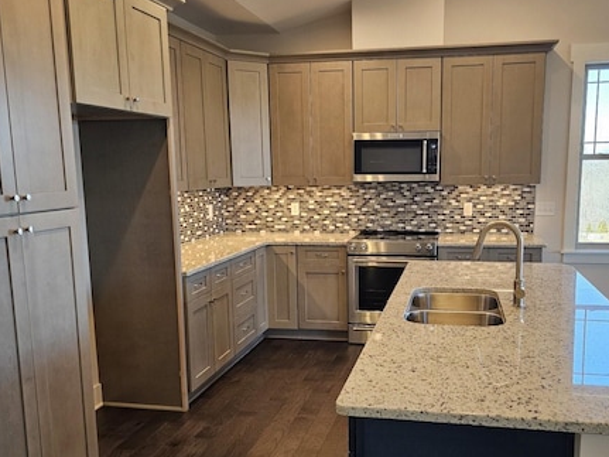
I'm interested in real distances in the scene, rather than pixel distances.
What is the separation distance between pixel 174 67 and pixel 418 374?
296cm

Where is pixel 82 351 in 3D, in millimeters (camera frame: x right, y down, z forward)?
(-973, 546, 2434)

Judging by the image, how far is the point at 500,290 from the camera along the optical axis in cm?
232

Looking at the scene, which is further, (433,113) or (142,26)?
(433,113)

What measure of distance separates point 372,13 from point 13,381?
3.80 m

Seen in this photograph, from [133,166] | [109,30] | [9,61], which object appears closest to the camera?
[9,61]

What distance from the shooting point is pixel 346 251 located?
4380mm

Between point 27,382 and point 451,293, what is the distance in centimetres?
176

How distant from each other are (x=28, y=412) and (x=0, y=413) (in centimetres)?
14

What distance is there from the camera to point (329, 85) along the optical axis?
462 cm

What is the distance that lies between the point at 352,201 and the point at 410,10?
1.68 m

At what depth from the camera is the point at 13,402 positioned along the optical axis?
204cm

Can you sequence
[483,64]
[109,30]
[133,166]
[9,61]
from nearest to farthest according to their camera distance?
1. [9,61]
2. [109,30]
3. [133,166]
4. [483,64]

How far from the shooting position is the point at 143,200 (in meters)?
3.22

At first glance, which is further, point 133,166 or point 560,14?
point 560,14

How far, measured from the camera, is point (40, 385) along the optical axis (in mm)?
2168

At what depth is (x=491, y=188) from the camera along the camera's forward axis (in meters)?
4.63

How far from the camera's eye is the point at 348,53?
4.52 meters

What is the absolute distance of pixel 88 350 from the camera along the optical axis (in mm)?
2470

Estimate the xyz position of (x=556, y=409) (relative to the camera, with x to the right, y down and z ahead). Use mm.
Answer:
(571, 410, 1159)

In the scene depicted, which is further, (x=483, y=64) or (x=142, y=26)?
(x=483, y=64)

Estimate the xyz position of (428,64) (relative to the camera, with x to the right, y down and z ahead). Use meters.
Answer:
(1.02, -1.34, 4.38)

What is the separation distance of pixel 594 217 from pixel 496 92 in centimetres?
146
